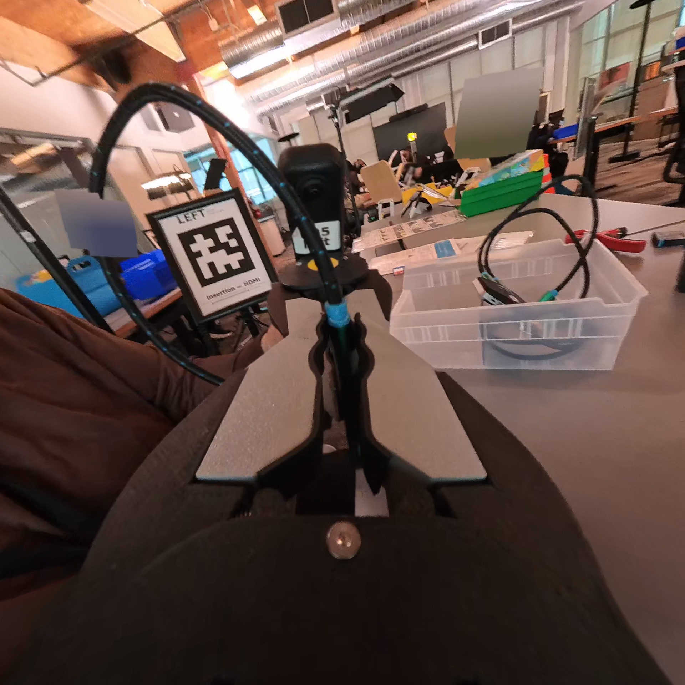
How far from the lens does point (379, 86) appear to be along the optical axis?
1357 millimetres

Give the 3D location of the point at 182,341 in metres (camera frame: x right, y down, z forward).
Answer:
(-1.190, -0.007, 2.142)

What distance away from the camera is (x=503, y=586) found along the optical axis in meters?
0.045

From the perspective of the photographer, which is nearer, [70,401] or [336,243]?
[336,243]

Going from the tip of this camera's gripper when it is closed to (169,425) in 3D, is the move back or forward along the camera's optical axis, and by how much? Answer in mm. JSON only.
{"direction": "forward", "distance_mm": 228}

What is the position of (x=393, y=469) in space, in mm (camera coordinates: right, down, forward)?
(12, 30, 68)

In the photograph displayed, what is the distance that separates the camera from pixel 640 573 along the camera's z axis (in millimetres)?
191

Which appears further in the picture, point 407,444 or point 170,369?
point 170,369

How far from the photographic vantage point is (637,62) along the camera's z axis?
4.103m

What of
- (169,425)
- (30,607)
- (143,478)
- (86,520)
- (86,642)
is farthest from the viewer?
(169,425)

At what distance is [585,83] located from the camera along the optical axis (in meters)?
1.274

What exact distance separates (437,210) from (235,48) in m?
3.989

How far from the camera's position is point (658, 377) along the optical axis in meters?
0.310

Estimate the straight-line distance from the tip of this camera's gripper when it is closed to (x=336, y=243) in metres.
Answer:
0.119

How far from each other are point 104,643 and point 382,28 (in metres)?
7.200

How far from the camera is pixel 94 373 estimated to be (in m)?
0.330

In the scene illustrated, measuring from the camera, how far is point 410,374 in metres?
0.094

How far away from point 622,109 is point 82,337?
6.783 metres

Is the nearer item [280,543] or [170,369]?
[280,543]

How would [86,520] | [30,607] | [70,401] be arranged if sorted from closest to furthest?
[30,607], [86,520], [70,401]

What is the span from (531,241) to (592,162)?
4067mm

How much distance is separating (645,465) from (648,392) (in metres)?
0.097

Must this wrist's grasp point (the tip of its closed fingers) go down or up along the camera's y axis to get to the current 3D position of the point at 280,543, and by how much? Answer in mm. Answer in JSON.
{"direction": "down", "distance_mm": 48}

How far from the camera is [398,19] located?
4.768 m

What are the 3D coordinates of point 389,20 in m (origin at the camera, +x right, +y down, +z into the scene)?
(0.811, -5.525, 4.932)

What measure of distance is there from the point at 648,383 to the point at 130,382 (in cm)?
59.7

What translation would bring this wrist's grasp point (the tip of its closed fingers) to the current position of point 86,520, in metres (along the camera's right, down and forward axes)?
(-0.229, 0.173, 0.105)
